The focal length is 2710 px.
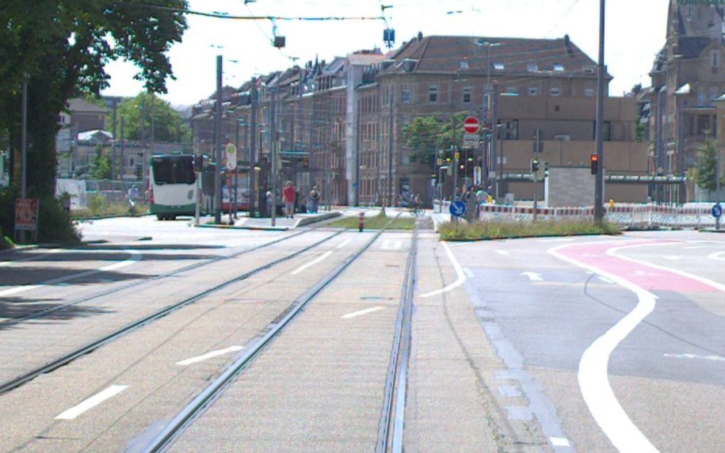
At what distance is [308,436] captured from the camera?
17.3m

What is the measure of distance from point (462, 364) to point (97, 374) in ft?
12.0

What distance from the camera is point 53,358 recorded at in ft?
81.2

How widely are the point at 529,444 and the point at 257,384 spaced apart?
16.3 ft

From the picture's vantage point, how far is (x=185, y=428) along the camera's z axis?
696 inches

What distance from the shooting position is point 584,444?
16997 millimetres

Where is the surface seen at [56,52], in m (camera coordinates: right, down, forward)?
(-7.97, -4.50, 71.20)

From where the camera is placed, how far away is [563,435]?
17.6 metres

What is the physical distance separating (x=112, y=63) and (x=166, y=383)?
2340 inches

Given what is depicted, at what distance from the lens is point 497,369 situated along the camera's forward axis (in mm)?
23812

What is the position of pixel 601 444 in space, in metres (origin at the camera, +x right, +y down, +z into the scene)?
(1.52, 1.37, 17.14)

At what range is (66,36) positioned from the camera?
80274 mm

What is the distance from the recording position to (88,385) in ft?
69.5

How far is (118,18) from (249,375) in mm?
48966

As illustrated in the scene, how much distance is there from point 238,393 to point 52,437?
4364 millimetres

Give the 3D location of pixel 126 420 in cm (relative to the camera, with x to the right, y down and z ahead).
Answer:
(-158, 130, 1830)

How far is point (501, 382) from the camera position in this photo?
22.1 metres
